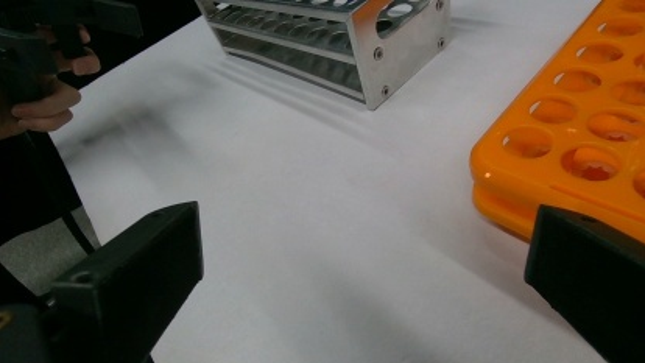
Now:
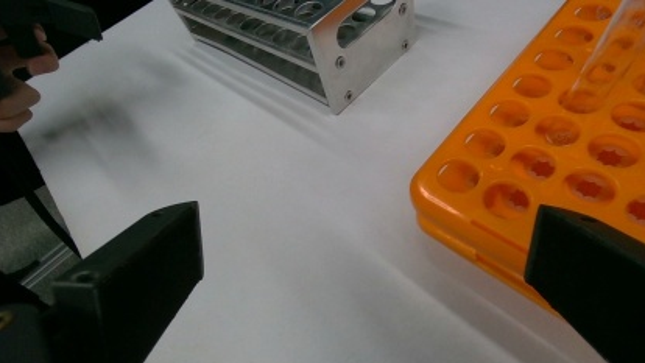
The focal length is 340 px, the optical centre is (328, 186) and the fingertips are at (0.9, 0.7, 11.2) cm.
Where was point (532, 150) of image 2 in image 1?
[612, 113]
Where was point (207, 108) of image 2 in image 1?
[240, 111]
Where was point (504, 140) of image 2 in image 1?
[576, 105]
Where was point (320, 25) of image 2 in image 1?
[360, 11]
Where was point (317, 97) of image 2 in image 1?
[351, 93]
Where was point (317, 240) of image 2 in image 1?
[357, 232]
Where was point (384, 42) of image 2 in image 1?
[420, 38]
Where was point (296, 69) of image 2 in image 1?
[330, 69]
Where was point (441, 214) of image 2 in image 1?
[511, 183]
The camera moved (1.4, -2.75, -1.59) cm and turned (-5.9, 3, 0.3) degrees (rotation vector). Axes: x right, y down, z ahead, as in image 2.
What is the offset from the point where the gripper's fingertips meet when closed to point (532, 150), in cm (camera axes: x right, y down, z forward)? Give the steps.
In image 1: (612, 113)
Lens distortion: small
Corrected for the turn = (612, 113) rotated by (5.9, -3, -0.3) degrees = (590, 78)
Parallax in y = 78 - 150 = -72 px
Pixels from centre = 78 - 186 = -108 px
Depth = (focal length * move down - pixels from centre * move ahead) / parallax = (340 * (-2.75) - (-108) * (-1.59)) / (-72) = (-935 - 171.72) / (-72) = -1106.72 / (-72) = 15.4 cm
Right of the camera = (x - centre x) * depth / focal length = (532 - 328) * 15.4 / 340 = 9.2 cm
Down from the camera = (y - centre y) * depth / focal length = (150 - 186) * 15.4 / 340 = -1.6 cm
From the fingertips = (right, down, depth) - fingertips = (9.2, -1.6, 15.4) - (0.9, 0.7, 11.2) = (8.3, -2.3, 4.2) cm
If I closed now, would that point be between the fingertips? no
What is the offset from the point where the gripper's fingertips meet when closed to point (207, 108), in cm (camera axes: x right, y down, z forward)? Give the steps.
In image 1: (240, 111)
Lens distortion: small
Corrected for the turn = (240, 111) rotated by (5.9, -3, -0.3) degrees = (217, 72)
Parallax in y = 72 - 108 = -36 px
Pixels from centre = 72 - 186 = -114 px
Depth = (focal length * move down - pixels from centre * move ahead) / parallax = (340 * (-2.75) - (-114) * (-1.59)) / (-36) = (-935 - 181.26) / (-36) = -1116.26 / (-36) = 31.0 cm
Right of the camera = (x - centre x) * depth / focal length = (207 - 328) * 31.0 / 340 = -11.0 cm
Down from the camera = (y - centre y) * depth / focal length = (108 - 186) * 31.0 / 340 = -7.1 cm
From the fingertips = (right, down, depth) - fingertips = (-11.0, -7.1, 31.0) - (0.9, 0.7, 11.2) = (-11.9, -7.8, 19.8) cm
If I closed now, would that point be between the fingertips? no
